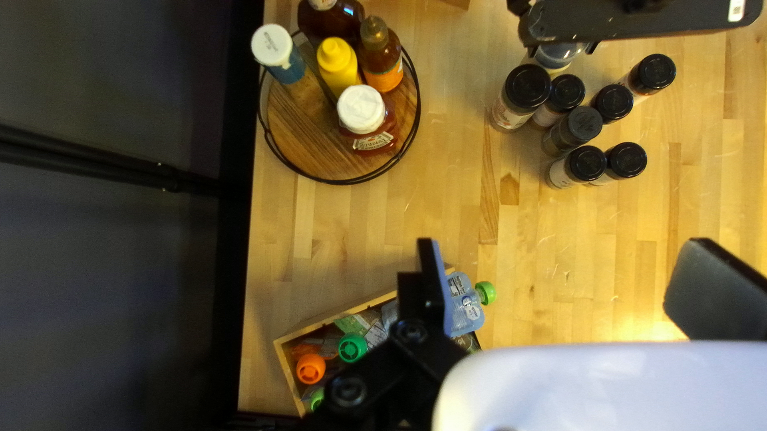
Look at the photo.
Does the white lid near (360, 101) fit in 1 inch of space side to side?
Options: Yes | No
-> No
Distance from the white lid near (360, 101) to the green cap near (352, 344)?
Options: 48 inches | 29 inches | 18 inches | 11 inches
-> 11 inches
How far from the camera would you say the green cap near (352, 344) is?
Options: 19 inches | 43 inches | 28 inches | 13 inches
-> 19 inches
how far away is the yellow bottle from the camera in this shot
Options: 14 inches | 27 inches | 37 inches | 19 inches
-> 19 inches
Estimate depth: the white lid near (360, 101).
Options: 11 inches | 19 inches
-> 19 inches
